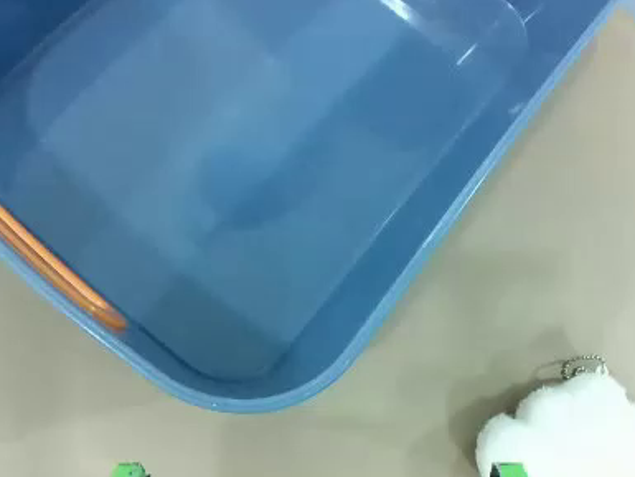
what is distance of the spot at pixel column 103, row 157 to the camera 25.5 cm
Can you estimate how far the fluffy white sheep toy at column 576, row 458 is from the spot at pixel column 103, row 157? 24.5 cm
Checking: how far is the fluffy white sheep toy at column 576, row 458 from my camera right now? 22.5 cm
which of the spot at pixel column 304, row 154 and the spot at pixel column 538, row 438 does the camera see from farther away the spot at pixel column 304, row 154
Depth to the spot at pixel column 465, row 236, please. 28.2 cm
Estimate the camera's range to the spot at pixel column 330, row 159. 27.2 cm
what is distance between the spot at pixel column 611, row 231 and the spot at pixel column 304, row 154 17.1 cm
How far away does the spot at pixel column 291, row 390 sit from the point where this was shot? 15.2 cm
